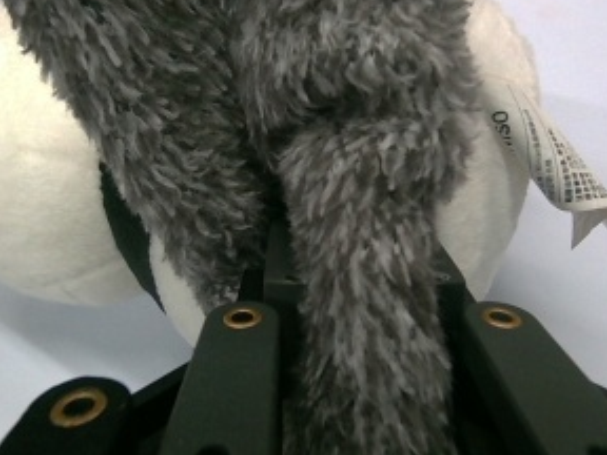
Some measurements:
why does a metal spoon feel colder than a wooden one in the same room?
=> Metal conducts heat away from your hand faster than wood does.
distance from camera to pixel (542, 333), in millimeters? No need to be exact.
=> 69
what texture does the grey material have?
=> Shaggy and furry
At what distance from the camera does the grey furry cloth at (283, 102) appear, in millimeters? No need to be exact.
=> 81
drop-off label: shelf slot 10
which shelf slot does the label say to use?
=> The label says to use shelf slot 10.
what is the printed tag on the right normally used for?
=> Giving product or care information
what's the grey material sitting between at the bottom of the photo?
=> It's between the dark gripper fingers.
